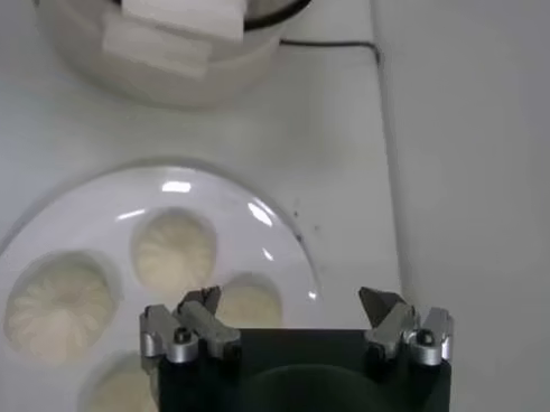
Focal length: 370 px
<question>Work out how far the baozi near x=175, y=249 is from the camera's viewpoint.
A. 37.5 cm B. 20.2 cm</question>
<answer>A. 37.5 cm</answer>
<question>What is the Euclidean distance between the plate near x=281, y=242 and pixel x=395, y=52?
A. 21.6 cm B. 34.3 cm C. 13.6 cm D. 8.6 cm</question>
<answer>B. 34.3 cm</answer>
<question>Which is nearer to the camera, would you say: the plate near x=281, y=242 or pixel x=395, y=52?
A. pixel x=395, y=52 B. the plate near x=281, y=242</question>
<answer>B. the plate near x=281, y=242</answer>
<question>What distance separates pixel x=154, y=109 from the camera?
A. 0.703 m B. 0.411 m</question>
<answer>B. 0.411 m</answer>
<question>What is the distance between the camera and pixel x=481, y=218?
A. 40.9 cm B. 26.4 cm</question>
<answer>A. 40.9 cm</answer>
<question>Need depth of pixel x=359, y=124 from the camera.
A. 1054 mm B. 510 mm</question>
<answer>B. 510 mm</answer>
